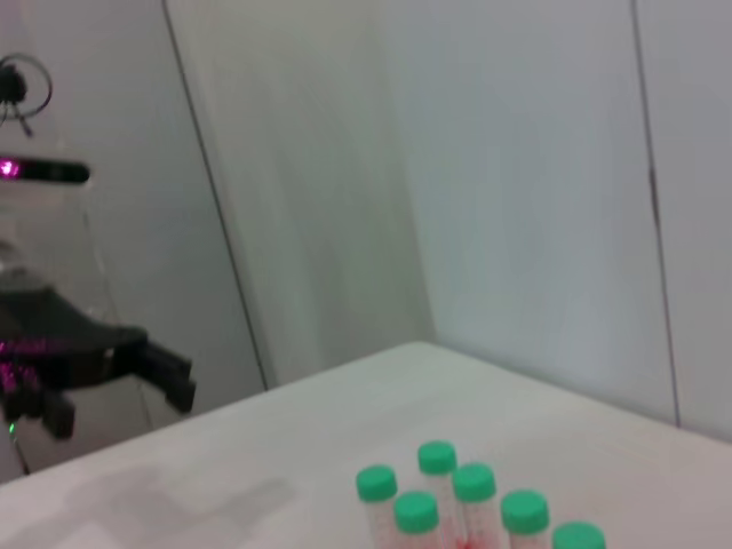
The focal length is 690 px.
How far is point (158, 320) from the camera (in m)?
1.778
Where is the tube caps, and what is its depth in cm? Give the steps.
Position in the image: (456, 491)
Endpoints: (453, 486), (495, 479)
Apparent span = sqrt((495 - 453)^2 + (486 - 479)^2) = 43 px
Real span: about 2.3 cm
Depth = focal length * real span / apparent span = 690 * 2.3 / 43 = 36.9 cm
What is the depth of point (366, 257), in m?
1.247
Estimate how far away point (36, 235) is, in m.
1.668
